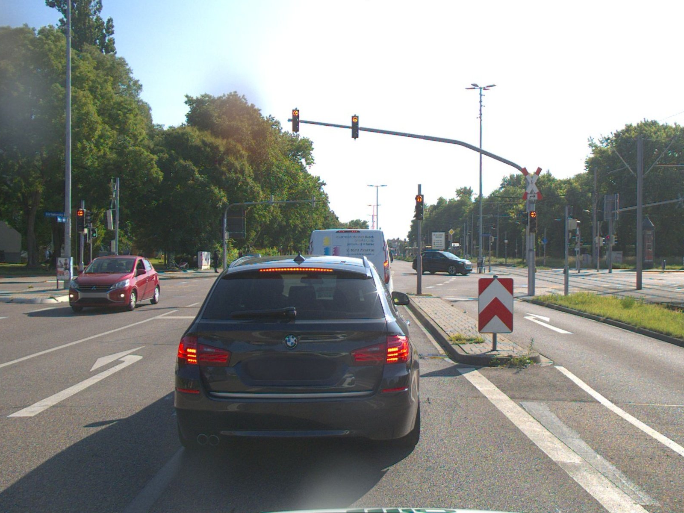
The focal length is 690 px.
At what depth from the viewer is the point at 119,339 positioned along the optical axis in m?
12.6

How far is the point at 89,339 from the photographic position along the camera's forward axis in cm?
1276

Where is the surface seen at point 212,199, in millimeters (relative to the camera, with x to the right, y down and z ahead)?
(-10397, -4380, 55839)

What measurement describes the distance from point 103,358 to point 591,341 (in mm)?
8093

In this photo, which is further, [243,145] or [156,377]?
[243,145]

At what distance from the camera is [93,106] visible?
167 feet

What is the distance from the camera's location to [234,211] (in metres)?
64.6

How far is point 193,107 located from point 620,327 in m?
58.6

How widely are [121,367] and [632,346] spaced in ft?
26.9

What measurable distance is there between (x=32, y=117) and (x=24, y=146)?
185 inches

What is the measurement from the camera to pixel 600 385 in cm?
812

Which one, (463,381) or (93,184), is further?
(93,184)

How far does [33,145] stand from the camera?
166ft

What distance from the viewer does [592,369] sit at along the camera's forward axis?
902 centimetres

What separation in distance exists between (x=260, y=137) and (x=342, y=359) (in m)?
63.1

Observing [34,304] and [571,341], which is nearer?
[571,341]

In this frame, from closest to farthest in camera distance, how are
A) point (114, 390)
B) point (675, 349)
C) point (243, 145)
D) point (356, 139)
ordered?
point (114, 390)
point (675, 349)
point (356, 139)
point (243, 145)

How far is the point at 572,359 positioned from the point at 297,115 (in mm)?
18728

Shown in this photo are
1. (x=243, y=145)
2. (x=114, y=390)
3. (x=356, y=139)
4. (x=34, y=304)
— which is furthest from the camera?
(x=243, y=145)

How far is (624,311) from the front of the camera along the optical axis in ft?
57.2

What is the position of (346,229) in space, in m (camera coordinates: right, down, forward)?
(0.09, -0.55, 14.74)

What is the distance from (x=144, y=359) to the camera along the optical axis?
33.4 ft

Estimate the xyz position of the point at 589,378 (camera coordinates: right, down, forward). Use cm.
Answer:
(312, 146, 861)
